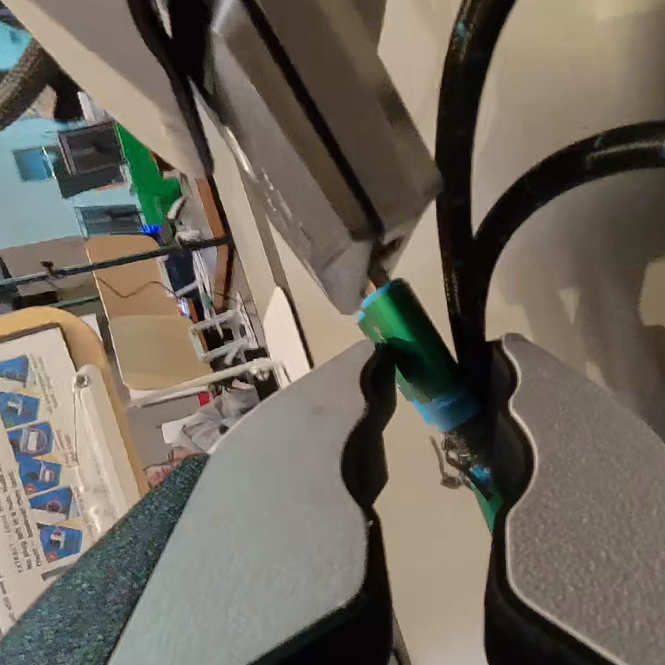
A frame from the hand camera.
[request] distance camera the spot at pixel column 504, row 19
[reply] 9.2 centimeters
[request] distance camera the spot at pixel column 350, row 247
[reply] 9.8 centimeters
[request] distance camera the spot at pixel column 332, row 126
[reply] 9.1 centimeters
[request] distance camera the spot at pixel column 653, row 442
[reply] 8.7 centimeters
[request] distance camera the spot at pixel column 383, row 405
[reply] 12.1 centimeters
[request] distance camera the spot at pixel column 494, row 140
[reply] 17.0 centimeters
